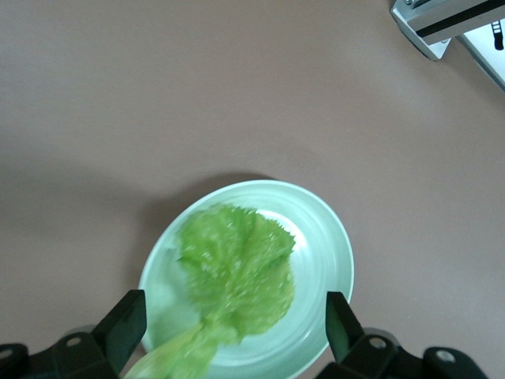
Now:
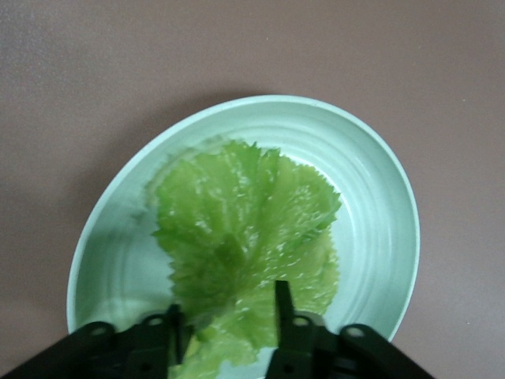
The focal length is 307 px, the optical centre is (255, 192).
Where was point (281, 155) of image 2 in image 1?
[256, 212]
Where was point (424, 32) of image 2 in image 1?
[353, 124]
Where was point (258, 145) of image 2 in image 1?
[242, 207]
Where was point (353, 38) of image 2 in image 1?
[304, 134]
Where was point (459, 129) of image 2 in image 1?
[386, 182]
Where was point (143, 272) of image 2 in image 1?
[177, 286]
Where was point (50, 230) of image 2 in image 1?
[124, 263]
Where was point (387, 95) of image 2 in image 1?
[330, 166]
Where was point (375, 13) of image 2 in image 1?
[318, 118]
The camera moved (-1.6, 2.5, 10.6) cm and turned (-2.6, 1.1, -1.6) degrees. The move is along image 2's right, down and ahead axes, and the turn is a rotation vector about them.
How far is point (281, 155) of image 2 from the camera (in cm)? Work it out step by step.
Same point in image 1: (256, 212)
Lens distortion: small
Corrected for the turn = (256, 212) rotated by (2.6, -1.1, 1.6) degrees = (250, 198)
Shift in y = 198 - 155 = 43 px
Pixels from centre = 198 - 192 = 6 px
Depth = (focal length · move down - pixels from centre · move ahead) / shift = (307 · 2.5 - 6 · 10.6) / 43 = (767.5 - 63.6) / 43 = 703.9 / 43 = 16.4 cm
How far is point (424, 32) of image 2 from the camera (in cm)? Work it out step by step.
Same point in image 1: (353, 124)
Lens distortion: small
Corrected for the turn = (353, 124) rotated by (2.6, -1.1, 1.6) degrees = (350, 112)
Shift in y = 112 - 32 = 80 px
Pixels from centre = 112 - 192 = -80 px
Depth = (focal length · move down - pixels from centre · move ahead) / shift = (307 · 2.5 - (-80) · 10.6) / 80 = (767.5 - (-848)) / 80 = 1615.5 / 80 = 20.2 cm
